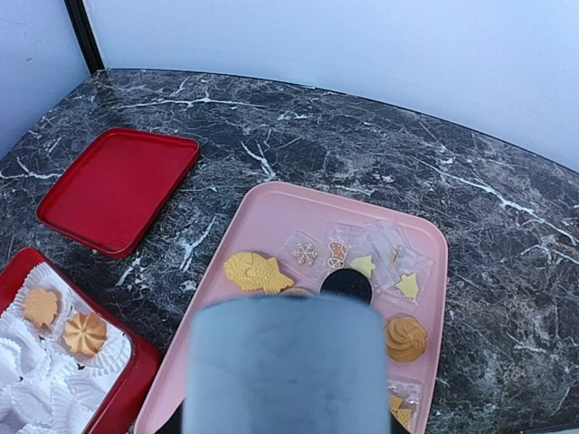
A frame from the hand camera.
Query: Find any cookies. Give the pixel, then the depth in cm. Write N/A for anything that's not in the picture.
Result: <254, 272>, 26.9 centimeters
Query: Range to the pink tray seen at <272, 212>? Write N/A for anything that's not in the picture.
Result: Looking through the camera, the pink tray seen at <272, 212> is about 32.6 centimeters away.
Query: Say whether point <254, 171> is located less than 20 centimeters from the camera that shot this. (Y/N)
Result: N.
